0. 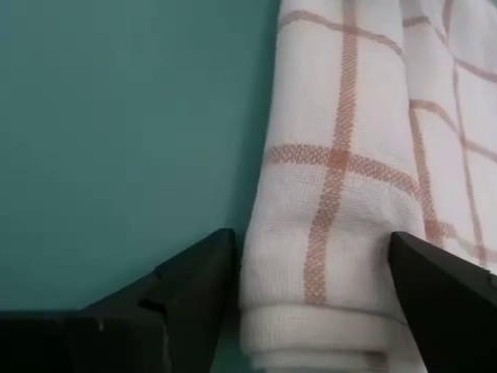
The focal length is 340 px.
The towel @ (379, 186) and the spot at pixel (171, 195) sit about 0.069 m from each other.
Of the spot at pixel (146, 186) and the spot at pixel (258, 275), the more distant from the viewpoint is the spot at pixel (146, 186).
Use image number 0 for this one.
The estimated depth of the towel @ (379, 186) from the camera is 0.103 m.
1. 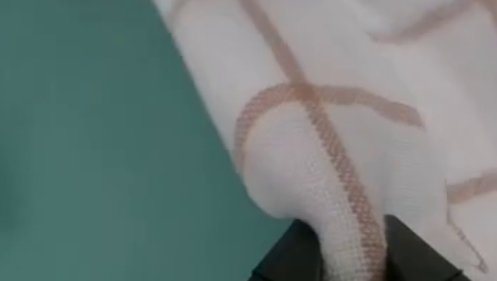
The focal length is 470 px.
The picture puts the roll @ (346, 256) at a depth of 0.084 m.
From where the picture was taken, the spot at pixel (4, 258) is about 0.258 m away.
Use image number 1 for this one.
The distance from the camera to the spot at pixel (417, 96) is 0.194 m.
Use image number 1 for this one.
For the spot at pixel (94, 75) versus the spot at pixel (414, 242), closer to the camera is the spot at pixel (414, 242).
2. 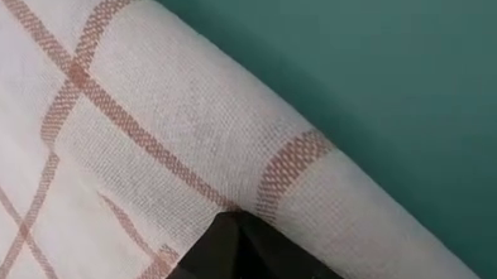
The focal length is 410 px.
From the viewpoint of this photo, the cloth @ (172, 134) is 0.109 m away.
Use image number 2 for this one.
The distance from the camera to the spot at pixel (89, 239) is 0.136 m.
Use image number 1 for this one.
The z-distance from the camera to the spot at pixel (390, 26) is 0.206 m.
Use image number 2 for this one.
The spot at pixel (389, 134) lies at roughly 0.097 m from the camera.
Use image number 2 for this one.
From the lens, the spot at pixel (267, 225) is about 0.098 m away.
